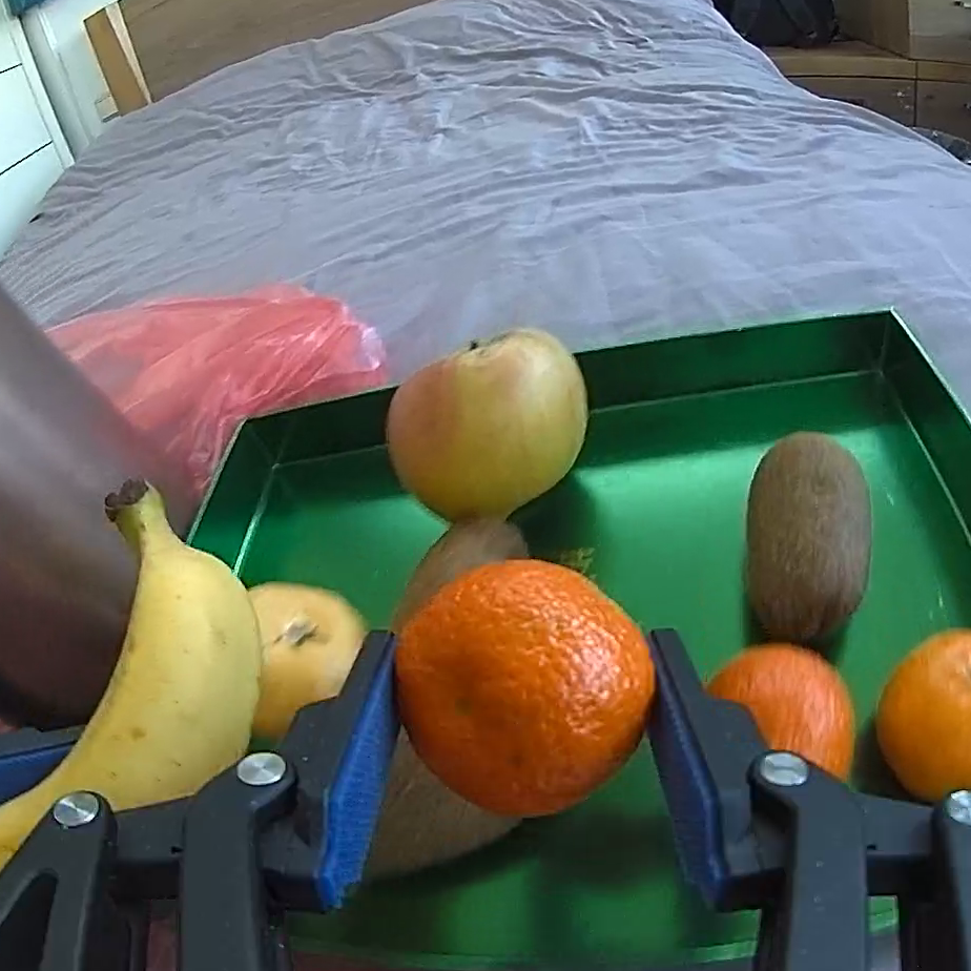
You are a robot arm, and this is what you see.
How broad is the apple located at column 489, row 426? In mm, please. about 71 millimeters
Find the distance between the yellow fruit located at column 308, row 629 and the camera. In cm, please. about 17.6 centimeters
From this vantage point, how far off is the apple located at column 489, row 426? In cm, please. about 20.5 centimeters
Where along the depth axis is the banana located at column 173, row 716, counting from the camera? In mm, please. about 100 millimeters
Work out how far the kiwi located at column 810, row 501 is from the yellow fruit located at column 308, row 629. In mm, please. about 150 millimeters
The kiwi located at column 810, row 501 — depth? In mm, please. about 176 millimeters
